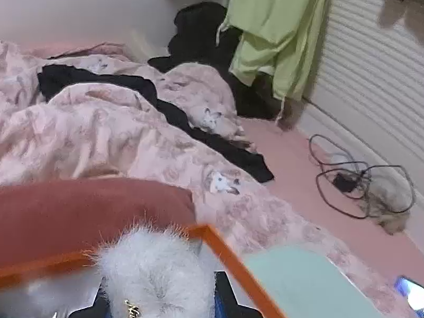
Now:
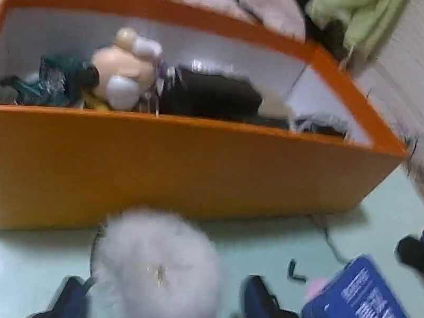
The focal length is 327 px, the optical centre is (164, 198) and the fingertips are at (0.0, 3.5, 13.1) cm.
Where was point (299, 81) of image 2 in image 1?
[200, 254]
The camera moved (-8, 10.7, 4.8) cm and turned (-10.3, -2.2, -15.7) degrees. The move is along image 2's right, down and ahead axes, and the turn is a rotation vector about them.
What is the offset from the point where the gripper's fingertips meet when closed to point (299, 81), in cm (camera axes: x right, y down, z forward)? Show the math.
In image 1: (200, 254)
Lens distortion: too large to triangulate
Depth ~ 24.6 cm
Right of the camera ~ 11.4 cm
Down from the camera ~ -9.9 cm
From the fingertips = (right, down, depth) - fingertips = (11.4, -9.9, 24.6) - (0.0, 3.5, 13.1) = (11.4, -13.4, 11.5) cm
Would closing now pinch that exact spot? no
